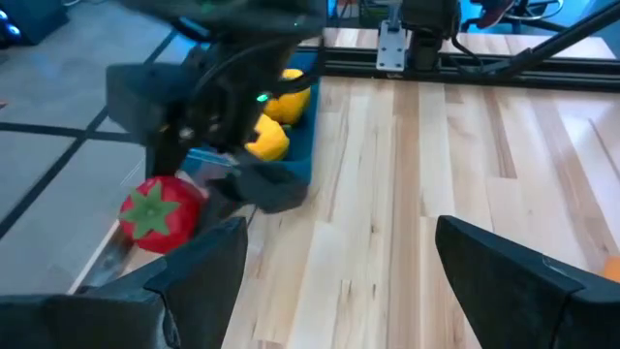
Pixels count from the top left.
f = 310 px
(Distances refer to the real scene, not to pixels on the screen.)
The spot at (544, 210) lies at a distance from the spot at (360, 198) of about 23.2 cm.
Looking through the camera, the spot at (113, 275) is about 37.5 cm away.
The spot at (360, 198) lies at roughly 42.4 cm from the camera.
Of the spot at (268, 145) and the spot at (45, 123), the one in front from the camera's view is the spot at (268, 145).
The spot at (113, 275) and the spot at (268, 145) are 24.6 cm apart.
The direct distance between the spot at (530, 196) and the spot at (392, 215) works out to 18.5 cm.
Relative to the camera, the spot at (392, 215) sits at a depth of 40.5 cm.
